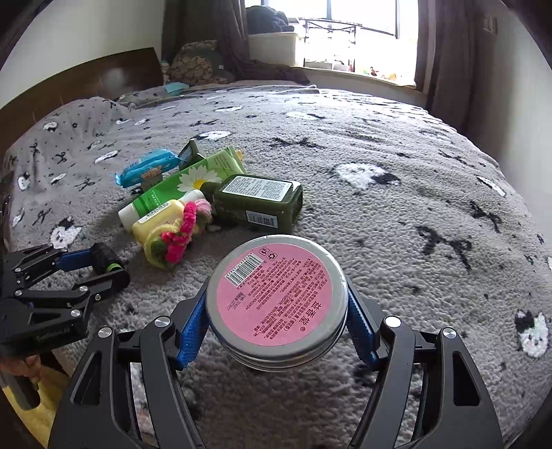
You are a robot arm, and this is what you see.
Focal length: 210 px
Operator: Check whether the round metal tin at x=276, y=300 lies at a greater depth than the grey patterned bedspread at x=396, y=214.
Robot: No.
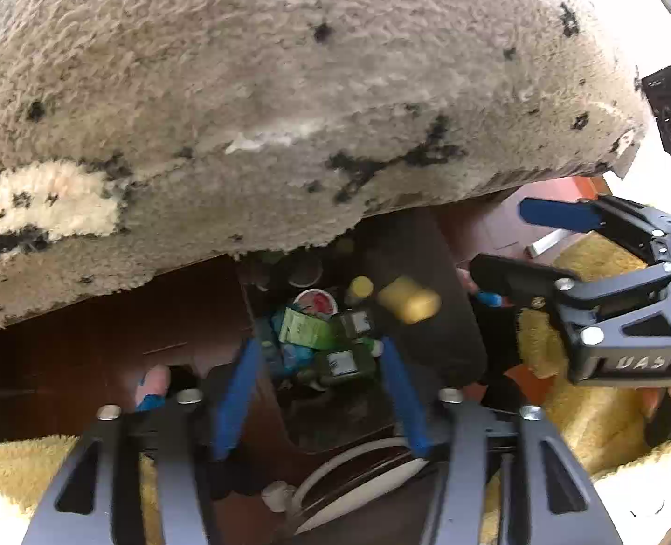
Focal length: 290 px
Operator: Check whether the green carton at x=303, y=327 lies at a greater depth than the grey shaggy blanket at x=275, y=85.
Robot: Yes.
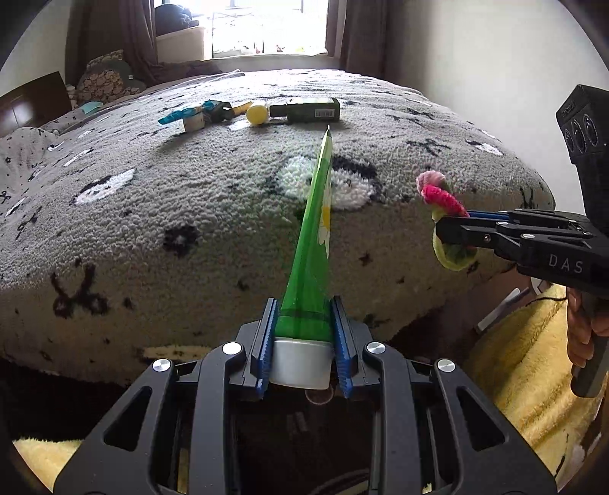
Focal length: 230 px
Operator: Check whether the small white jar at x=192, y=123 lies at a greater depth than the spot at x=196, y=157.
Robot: Yes.
